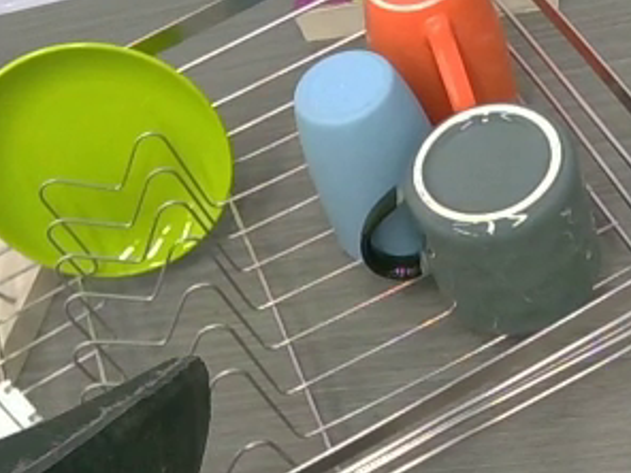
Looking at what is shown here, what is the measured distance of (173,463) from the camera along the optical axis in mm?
135

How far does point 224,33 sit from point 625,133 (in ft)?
1.149

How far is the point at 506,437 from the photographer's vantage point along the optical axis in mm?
426

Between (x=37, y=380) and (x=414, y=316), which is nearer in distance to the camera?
(x=414, y=316)

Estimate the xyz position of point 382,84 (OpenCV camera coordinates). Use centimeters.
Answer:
(3.4, -7.4, 41.0)

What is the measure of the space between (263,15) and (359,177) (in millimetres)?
323

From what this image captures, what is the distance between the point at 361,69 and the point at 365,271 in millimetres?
147

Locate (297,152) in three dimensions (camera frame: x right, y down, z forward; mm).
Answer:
(-10, -58, 602)

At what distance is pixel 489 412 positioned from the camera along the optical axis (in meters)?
0.438

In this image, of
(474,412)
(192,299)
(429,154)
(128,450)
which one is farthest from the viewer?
(192,299)

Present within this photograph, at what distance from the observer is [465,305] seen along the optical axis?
0.421 meters

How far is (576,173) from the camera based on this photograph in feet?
1.213

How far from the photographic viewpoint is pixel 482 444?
1.408 feet

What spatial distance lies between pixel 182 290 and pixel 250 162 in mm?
106

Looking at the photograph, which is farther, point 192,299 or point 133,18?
point 133,18

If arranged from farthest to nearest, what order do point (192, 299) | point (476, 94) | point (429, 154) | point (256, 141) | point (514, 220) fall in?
point (256, 141) → point (192, 299) → point (476, 94) → point (429, 154) → point (514, 220)

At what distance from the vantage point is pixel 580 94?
53.0cm

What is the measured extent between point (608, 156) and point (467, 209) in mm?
170

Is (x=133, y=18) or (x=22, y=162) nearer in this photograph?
(x=22, y=162)

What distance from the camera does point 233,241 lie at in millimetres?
579

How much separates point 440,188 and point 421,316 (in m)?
0.124

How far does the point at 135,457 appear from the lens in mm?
121

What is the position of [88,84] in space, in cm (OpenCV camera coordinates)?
(-12.5, -8.6, 50.6)
